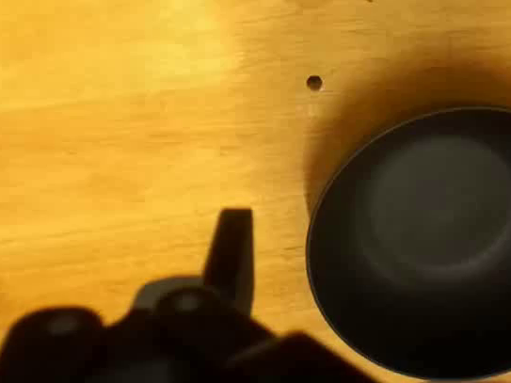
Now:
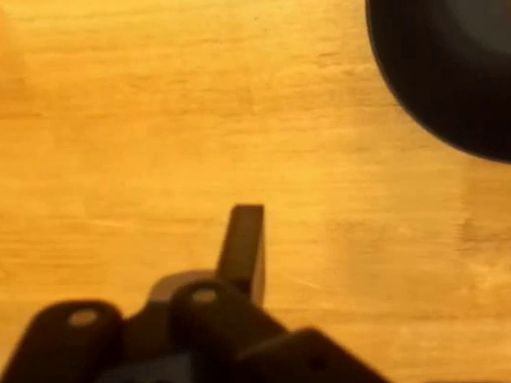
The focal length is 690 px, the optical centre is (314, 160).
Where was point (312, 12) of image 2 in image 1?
[275, 214]
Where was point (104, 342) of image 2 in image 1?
on the gripper
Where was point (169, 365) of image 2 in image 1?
on the gripper
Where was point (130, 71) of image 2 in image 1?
[106, 278]
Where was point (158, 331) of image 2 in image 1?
on the gripper
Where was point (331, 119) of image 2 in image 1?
[300, 303]
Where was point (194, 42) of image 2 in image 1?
[166, 248]
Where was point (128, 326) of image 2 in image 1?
on the gripper
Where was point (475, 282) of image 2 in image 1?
out of view
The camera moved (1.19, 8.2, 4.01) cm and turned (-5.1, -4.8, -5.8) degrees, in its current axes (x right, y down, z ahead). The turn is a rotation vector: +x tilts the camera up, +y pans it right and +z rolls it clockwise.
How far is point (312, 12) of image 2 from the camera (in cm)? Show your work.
In image 1: (275, 214)
Lens distortion: small
Without the rotation = (275, 214) rotated by (5.1, 4.8, 5.8) degrees = (331, 151)
Shift in y = 151 − 12 = 139 px
Pixels from centre = 151 − 160 = -9 px
Depth = (focal length × move down − pixels from centre × move ahead) ÷ shift = (690 × 8.2 − (-9) × 4.01) ÷ 139 = (5658 − (-36.09)) ÷ 139 = 5694.09 ÷ 139 = 41.0 cm
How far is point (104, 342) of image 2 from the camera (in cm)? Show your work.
In image 1: it moves with the camera, so can't triangulate
Depth by eye ≈ 10.4 cm
